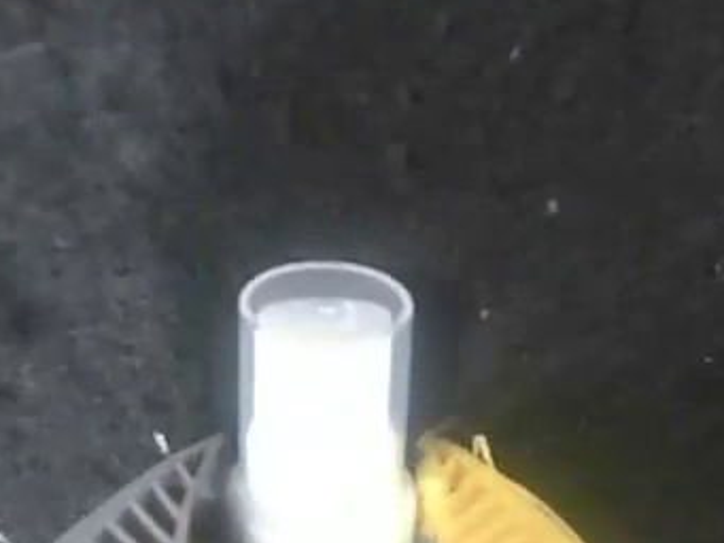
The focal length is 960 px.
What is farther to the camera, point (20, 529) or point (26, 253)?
point (20, 529)

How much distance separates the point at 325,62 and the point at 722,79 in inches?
1.54

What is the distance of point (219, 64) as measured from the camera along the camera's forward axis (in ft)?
0.322

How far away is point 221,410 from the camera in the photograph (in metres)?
0.120

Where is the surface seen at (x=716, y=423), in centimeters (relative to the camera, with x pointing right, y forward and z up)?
(4.4, 11.8, -1.9)

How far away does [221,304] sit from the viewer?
11.2cm

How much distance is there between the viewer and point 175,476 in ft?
0.372

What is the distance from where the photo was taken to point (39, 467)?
126mm

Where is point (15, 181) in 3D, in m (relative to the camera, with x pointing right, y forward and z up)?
(-0.037, 0.106, 0.010)

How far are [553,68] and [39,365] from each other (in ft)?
0.228

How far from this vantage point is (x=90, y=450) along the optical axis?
124mm

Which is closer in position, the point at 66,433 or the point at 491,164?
the point at 491,164

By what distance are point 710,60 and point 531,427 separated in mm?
48

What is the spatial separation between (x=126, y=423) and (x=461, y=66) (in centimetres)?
6.1

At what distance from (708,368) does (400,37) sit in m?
0.054

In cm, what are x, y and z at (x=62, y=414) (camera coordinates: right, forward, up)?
(-3.8, 12.1, -1.8)

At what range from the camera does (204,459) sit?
0.117 metres

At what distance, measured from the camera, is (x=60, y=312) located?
0.114m

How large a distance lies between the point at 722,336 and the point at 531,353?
2.2 centimetres

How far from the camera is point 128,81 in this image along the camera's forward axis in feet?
0.326

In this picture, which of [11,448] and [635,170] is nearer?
[635,170]
